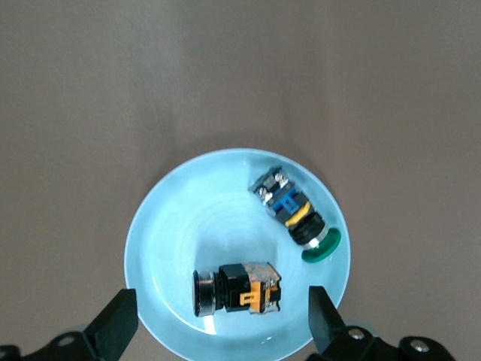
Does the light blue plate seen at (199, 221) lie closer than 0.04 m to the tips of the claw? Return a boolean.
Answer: False
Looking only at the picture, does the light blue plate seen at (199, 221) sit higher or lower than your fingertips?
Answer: Higher
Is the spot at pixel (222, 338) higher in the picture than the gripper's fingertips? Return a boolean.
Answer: False
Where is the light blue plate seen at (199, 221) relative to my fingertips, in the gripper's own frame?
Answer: Left 0.026 m, up 0.023 m, forward 0.085 m
